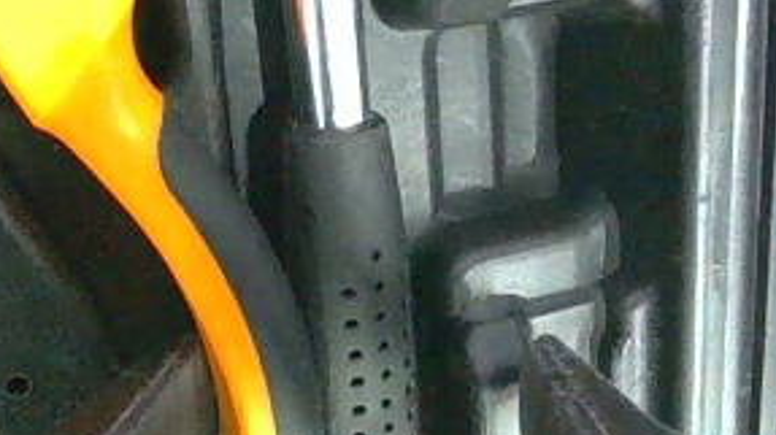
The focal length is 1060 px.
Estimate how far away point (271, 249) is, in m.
0.13
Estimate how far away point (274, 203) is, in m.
0.14
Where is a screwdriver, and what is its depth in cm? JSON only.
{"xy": [344, 239], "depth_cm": 13.8}
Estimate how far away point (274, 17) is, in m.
0.13
